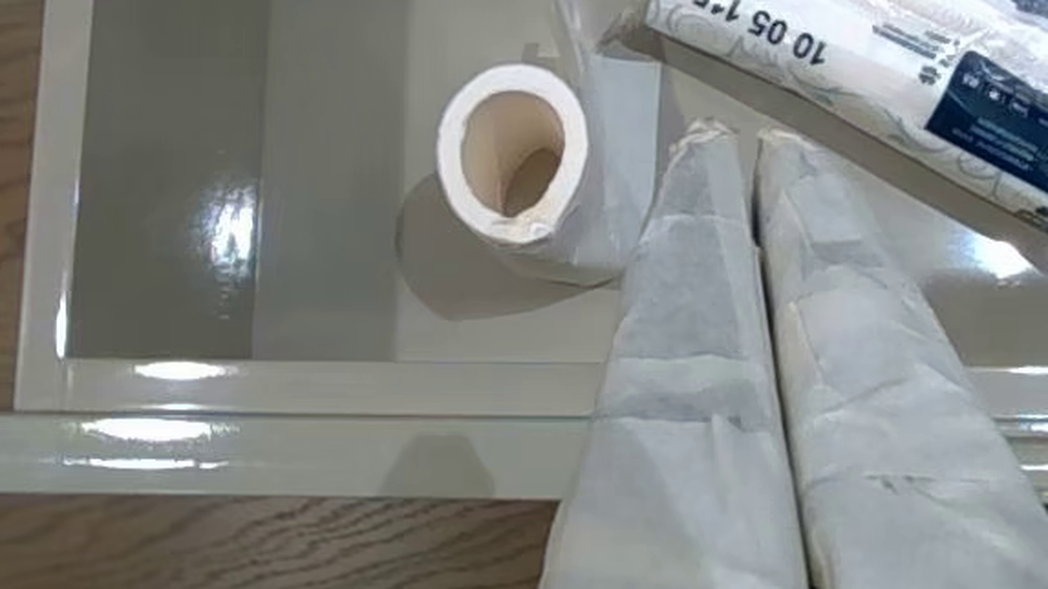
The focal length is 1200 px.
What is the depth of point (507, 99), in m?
0.41
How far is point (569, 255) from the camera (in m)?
0.43
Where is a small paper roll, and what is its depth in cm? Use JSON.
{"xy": [536, 214], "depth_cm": 39.5}
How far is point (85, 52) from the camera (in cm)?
35.5
